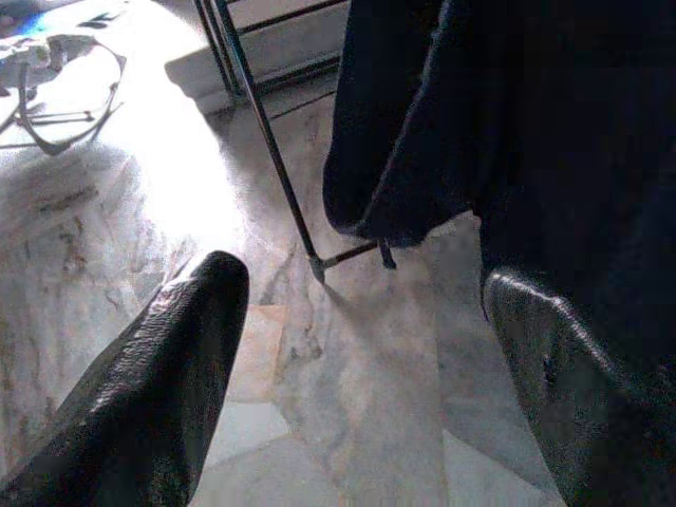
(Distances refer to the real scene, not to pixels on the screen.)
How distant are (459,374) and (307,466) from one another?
30.2 centimetres

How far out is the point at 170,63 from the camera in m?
1.257

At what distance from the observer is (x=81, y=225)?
116.2 centimetres

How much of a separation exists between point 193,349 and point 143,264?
42.09 inches

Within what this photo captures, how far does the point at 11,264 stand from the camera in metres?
1.109

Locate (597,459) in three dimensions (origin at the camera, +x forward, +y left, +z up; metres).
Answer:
(0.063, -0.038, -0.030)

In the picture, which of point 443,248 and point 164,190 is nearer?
point 443,248

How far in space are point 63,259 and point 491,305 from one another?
123.8 cm

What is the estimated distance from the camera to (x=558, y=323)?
72 millimetres

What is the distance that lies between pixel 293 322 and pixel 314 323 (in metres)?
0.044

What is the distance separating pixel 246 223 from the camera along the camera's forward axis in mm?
1063

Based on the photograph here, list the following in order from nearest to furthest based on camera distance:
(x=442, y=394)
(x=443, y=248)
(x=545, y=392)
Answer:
(x=545, y=392)
(x=442, y=394)
(x=443, y=248)

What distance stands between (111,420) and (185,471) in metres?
0.019

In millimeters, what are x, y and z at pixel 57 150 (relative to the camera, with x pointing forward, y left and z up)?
(1394, 928, 338)

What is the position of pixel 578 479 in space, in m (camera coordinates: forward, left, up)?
(0.067, -0.037, -0.036)

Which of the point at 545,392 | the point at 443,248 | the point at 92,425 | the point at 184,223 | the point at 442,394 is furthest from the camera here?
the point at 184,223

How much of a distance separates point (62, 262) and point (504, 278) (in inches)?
48.66

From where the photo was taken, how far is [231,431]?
2.479 feet

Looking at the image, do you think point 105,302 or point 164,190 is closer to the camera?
point 105,302

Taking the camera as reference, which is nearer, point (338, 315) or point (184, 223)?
point (338, 315)

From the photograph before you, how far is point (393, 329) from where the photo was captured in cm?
82.8

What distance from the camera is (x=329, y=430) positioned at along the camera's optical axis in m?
0.732

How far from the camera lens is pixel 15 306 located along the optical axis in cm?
101.5
